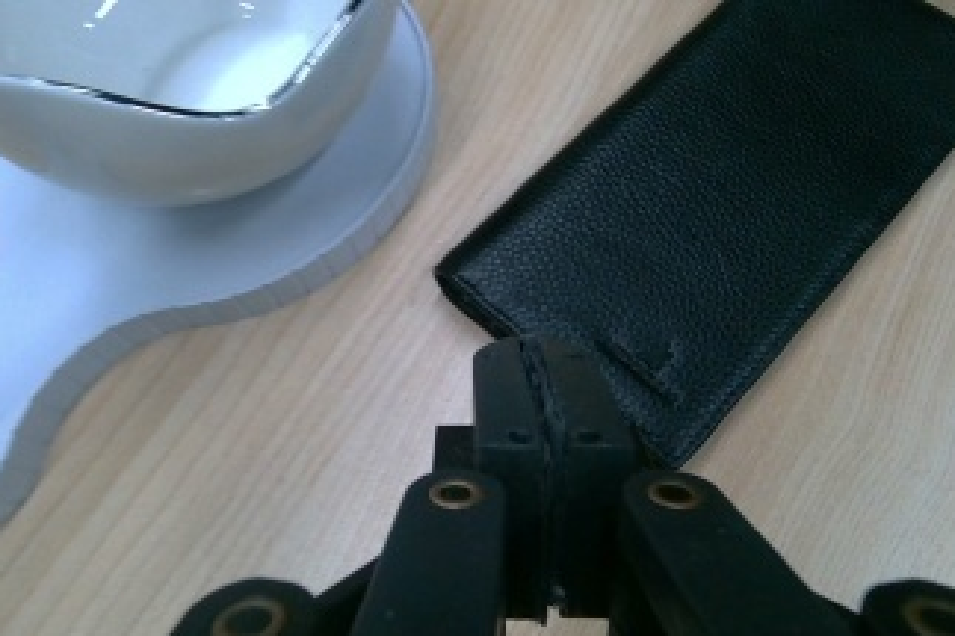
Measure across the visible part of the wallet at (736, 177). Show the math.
Actual size ≈ 9.1 cm
Edges: (633, 88), (846, 272)
Size in pixels = sqrt((846 - 633)^2 + (272 - 88)^2) = 281 px
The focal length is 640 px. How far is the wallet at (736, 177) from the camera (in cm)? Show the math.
Distance = focal length * actual size / size in pixels = 640 * 9.1 / 281 = 20.7 cm
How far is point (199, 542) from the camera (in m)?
0.189
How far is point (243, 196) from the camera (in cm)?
21.6
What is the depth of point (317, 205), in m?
0.213
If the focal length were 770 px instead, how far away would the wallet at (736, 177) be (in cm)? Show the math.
Distance = focal length * actual size / size in pixels = 770 * 9.1 / 281 = 24.9 cm
